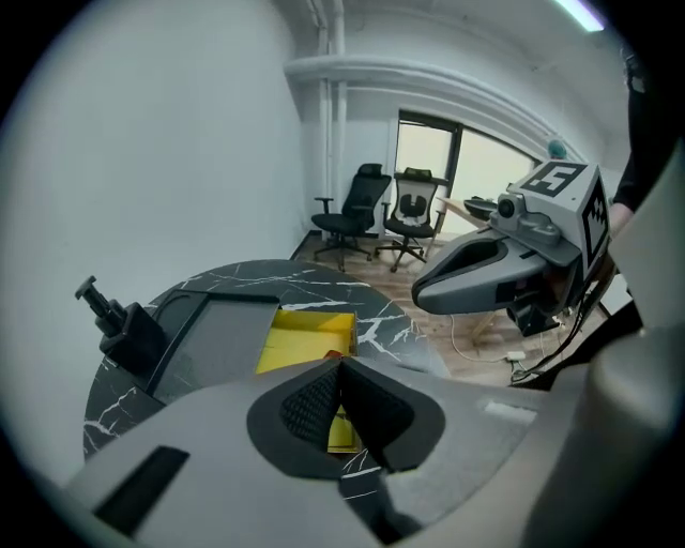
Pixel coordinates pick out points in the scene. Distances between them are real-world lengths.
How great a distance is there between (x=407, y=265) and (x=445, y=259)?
172.1 centimetres

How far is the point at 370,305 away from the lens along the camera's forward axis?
0.342 meters

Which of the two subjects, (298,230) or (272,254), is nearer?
(272,254)

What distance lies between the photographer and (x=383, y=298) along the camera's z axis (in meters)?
0.360

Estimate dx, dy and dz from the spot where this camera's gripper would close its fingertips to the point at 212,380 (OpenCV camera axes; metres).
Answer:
(-0.166, 0.077, 0.038)

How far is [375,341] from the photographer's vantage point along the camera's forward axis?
27.1 centimetres

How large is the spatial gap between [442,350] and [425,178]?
182.2 centimetres

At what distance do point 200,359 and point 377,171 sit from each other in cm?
190.3

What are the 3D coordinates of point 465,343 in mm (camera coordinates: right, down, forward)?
(900, 491, 957)

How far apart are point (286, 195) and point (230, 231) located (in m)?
0.820

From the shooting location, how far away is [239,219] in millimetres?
839

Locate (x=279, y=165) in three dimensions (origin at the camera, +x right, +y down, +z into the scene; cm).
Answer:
(-52.2, -94.6, 118.6)

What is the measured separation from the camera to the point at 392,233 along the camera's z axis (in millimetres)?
2174

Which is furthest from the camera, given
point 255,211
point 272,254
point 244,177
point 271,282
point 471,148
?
point 471,148

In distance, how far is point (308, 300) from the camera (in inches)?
13.85

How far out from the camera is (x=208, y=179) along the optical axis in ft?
1.834

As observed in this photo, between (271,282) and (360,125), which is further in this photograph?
(360,125)

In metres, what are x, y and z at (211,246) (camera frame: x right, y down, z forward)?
(-0.625, -0.139, 0.657)

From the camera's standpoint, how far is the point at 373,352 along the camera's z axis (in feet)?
0.836

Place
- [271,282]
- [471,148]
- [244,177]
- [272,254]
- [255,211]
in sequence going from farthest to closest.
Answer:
1. [471,148]
2. [272,254]
3. [255,211]
4. [244,177]
5. [271,282]

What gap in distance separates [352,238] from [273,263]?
174.8 centimetres

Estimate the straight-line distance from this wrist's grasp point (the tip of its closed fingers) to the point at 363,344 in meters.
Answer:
0.174

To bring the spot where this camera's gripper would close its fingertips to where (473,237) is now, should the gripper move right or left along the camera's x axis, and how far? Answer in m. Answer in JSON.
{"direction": "right", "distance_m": 0.117}

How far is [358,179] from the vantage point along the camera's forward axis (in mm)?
1687

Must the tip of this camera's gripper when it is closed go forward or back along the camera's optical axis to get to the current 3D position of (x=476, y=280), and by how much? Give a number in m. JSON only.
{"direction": "back", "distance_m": 0.023}

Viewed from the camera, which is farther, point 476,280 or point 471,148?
point 471,148

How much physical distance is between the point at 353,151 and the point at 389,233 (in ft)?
3.794
